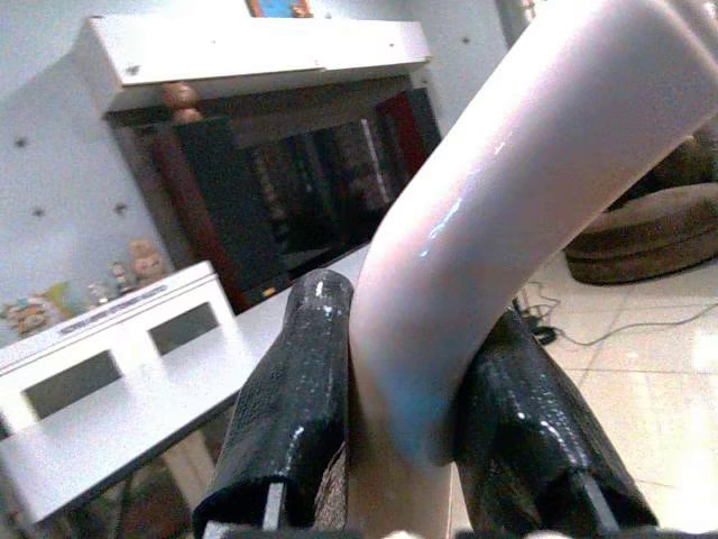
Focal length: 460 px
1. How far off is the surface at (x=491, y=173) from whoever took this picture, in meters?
0.059
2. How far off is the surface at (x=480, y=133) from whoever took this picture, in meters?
0.061
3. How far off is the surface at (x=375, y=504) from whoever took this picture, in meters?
0.076
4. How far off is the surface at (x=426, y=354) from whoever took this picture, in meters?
0.064
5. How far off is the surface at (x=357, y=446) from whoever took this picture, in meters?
0.071
